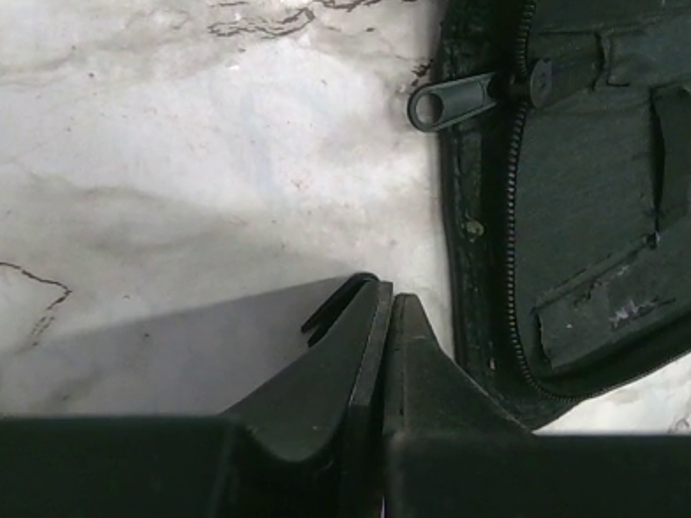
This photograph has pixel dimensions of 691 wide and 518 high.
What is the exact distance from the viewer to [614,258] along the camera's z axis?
0.192 m

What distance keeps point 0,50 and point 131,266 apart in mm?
40

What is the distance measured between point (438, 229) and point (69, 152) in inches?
3.24

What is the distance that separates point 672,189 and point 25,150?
0.174 meters

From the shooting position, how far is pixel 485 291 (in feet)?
0.538

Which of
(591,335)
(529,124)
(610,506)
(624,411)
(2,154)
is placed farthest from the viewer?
(624,411)

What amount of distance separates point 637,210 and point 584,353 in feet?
0.148

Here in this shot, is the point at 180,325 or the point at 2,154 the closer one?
the point at 2,154

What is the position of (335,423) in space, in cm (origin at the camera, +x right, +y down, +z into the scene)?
(-0.1, 1.8, 7.9)

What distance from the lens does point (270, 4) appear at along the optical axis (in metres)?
0.127

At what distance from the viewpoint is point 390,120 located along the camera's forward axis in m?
0.148

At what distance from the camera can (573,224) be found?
0.591 ft

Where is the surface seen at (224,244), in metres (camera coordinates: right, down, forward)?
(-0.023, -0.003, 0.134)

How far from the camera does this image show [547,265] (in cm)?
17.7

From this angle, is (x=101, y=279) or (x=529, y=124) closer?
(x=101, y=279)

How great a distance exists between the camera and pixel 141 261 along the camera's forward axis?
0.126 m

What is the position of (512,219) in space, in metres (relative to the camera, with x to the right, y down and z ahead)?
(0.038, -0.009, 0.154)

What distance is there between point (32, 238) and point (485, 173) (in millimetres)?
92

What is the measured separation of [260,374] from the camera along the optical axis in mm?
145

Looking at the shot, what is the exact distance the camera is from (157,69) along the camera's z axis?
0.392ft

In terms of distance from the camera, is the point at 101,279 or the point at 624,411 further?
the point at 624,411

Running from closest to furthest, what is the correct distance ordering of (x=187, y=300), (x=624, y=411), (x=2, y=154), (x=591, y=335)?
1. (x=2, y=154)
2. (x=187, y=300)
3. (x=591, y=335)
4. (x=624, y=411)

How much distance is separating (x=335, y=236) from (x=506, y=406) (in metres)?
0.068
